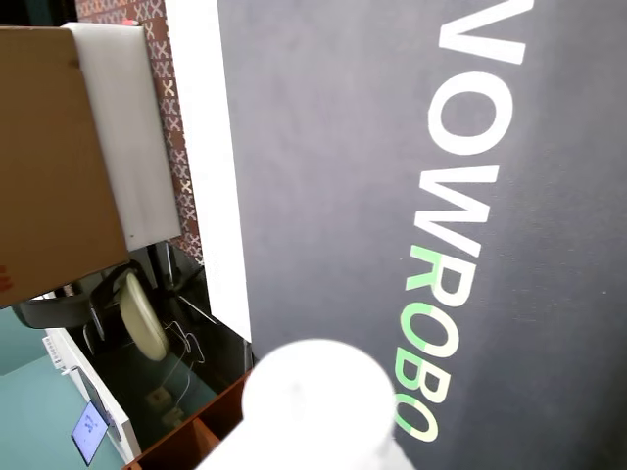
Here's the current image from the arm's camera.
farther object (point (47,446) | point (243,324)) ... Point (47,446)
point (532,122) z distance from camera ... 6 in
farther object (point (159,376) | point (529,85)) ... Point (159,376)
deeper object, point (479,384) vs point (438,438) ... Point (438,438)
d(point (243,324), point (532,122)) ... 14 in
